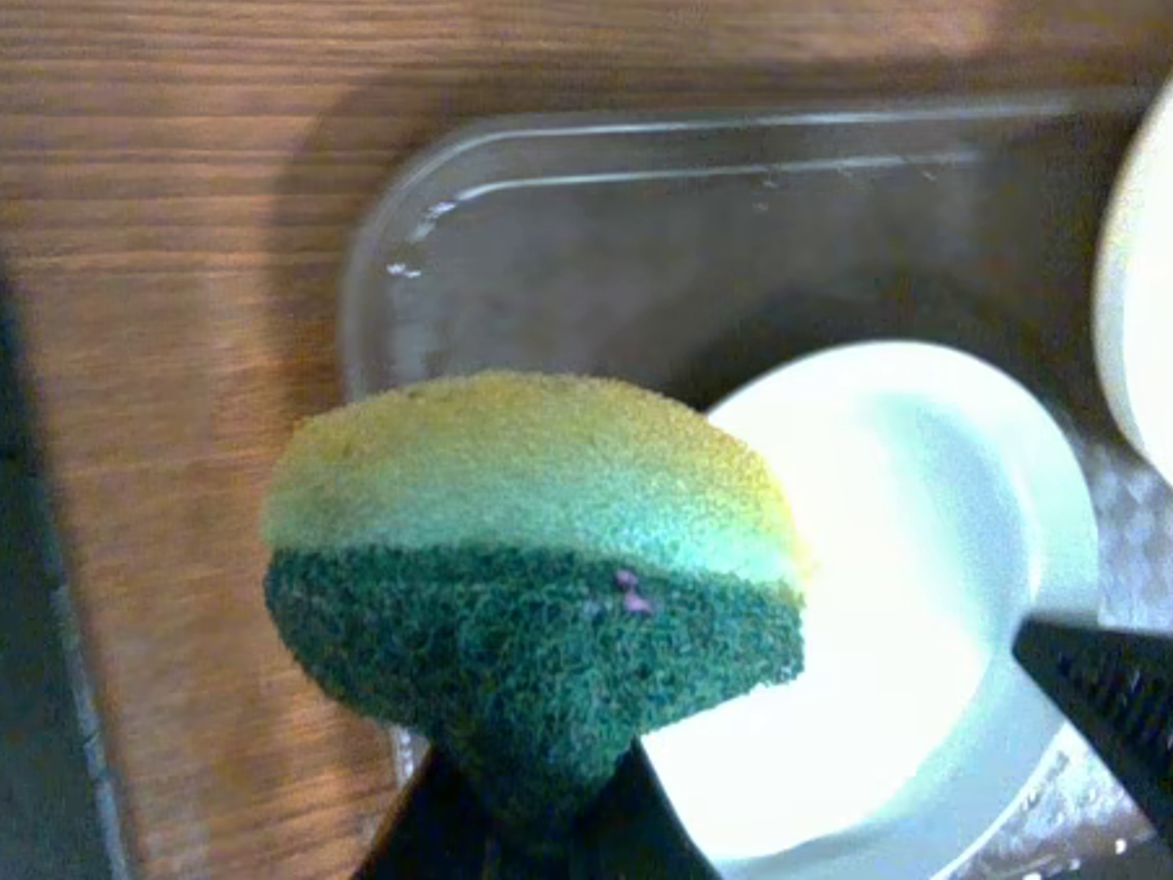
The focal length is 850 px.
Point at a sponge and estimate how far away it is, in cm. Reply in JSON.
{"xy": [538, 572], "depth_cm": 7.4}
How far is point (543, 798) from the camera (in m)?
0.065
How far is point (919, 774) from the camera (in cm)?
29.5
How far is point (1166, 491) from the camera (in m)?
0.312
